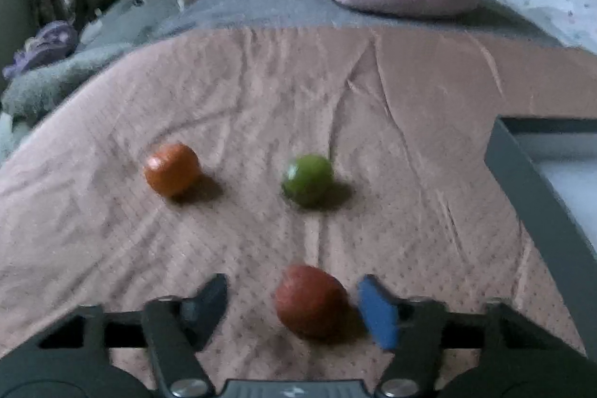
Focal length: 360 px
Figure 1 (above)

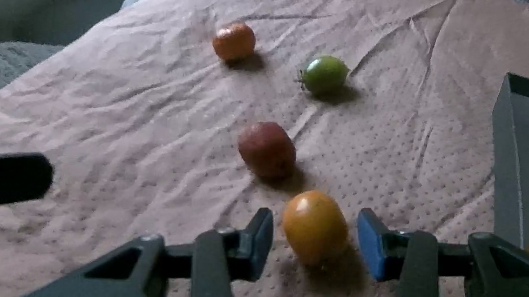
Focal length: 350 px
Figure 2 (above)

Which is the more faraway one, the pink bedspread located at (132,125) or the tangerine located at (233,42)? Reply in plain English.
For the pink bedspread located at (132,125) versus the tangerine located at (233,42), the deeper object is the tangerine.
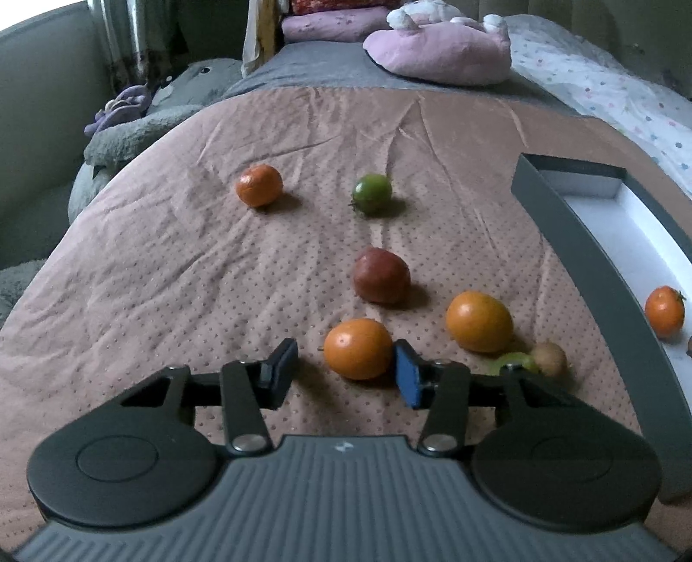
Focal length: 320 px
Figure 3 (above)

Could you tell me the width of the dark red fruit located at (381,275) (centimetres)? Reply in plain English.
The real-world width of the dark red fruit located at (381,275) is close to 3.6cm.
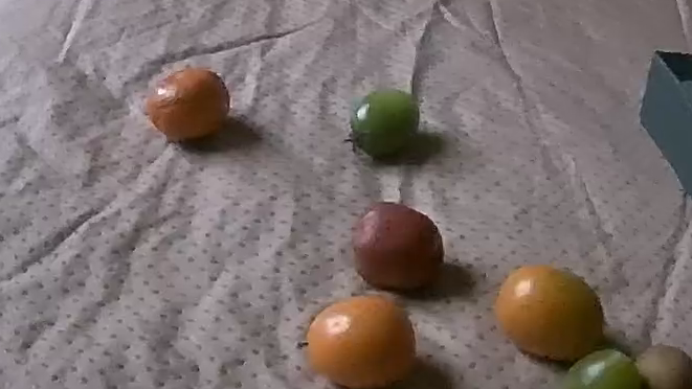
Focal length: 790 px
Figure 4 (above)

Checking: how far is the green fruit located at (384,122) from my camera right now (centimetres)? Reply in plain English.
The distance between the lens and the green fruit located at (384,122) is 35.9cm.
